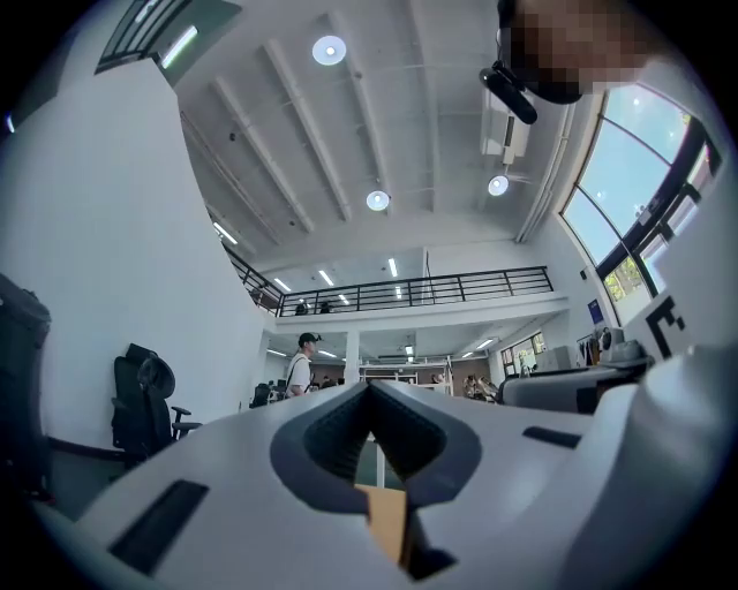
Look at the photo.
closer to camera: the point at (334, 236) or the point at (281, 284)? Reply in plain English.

The point at (334, 236), it seems.

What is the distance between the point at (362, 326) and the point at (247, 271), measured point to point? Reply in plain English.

It comes to 3.26 metres.

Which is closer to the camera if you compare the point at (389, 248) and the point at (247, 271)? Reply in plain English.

The point at (247, 271) is closer.

